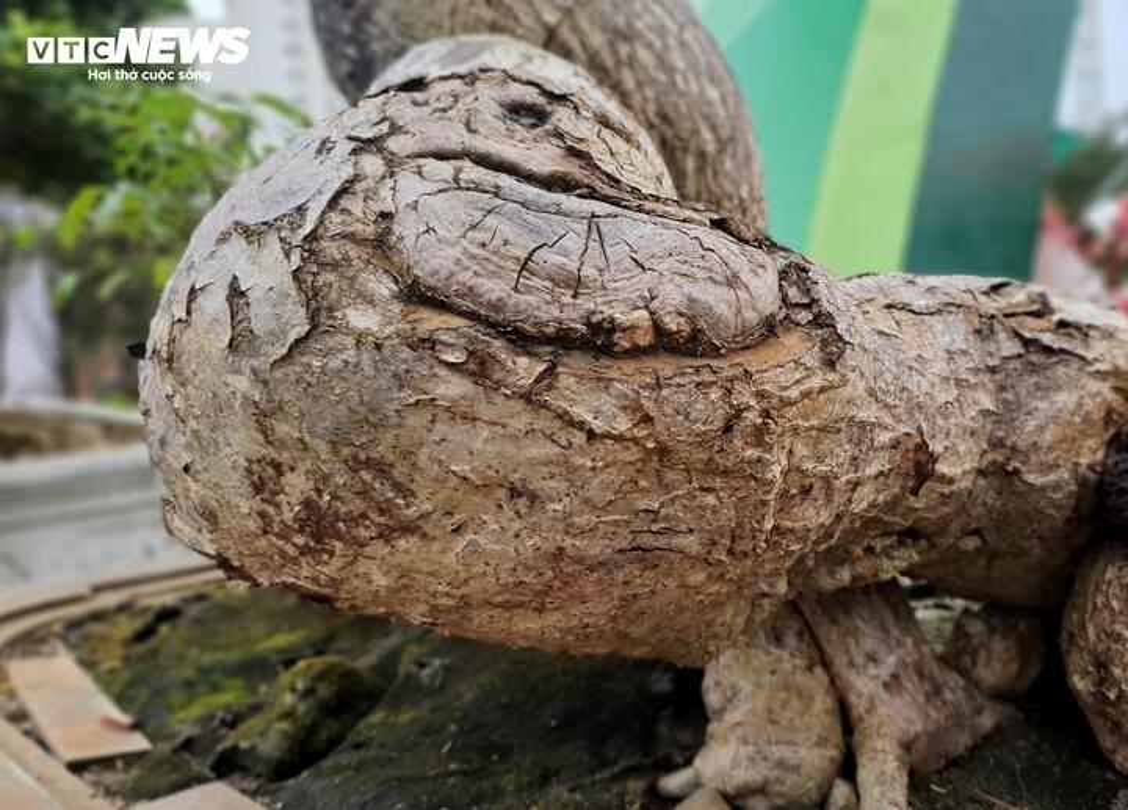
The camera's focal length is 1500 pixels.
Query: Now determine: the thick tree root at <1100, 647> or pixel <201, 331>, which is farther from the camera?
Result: thick tree root at <1100, 647>
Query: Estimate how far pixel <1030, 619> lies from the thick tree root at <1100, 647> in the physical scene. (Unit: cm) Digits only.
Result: 9.9
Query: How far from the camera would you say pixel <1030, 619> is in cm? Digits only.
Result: 99.4
